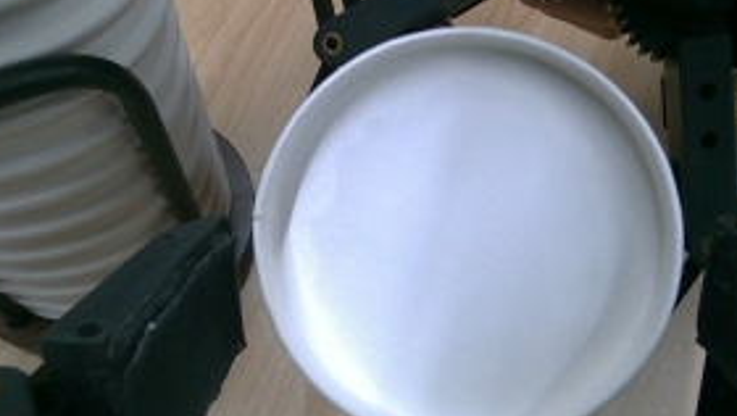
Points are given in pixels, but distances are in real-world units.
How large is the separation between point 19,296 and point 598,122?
7.09 inches

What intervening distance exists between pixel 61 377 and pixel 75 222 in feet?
0.281

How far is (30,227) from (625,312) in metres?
0.140

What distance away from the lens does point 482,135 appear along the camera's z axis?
0.237 ft

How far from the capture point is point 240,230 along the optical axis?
226mm

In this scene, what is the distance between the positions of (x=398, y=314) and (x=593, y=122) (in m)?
0.035

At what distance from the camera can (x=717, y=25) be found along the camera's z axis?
0.092 metres

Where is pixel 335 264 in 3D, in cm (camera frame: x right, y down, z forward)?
(-0.4, 0.7, 7.5)

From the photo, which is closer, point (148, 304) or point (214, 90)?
point (148, 304)

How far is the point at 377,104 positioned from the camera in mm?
77

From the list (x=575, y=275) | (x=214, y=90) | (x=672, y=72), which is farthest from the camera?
(x=214, y=90)

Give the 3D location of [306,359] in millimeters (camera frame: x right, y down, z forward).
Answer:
(-8, 19, 72)

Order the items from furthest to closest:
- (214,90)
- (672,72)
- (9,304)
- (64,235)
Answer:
(214,90)
(9,304)
(64,235)
(672,72)

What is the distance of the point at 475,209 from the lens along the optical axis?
7.2cm

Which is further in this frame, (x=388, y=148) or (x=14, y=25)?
(x=14, y=25)

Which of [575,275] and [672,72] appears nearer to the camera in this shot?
[575,275]

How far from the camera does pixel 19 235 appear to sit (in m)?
0.148

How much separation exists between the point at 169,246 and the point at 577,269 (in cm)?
6.8

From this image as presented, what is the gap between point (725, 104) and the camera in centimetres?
9.4

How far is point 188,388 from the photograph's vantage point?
0.091 m

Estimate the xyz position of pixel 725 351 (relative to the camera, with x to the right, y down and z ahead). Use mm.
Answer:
(62, 25, 95)

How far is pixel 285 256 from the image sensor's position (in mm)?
79
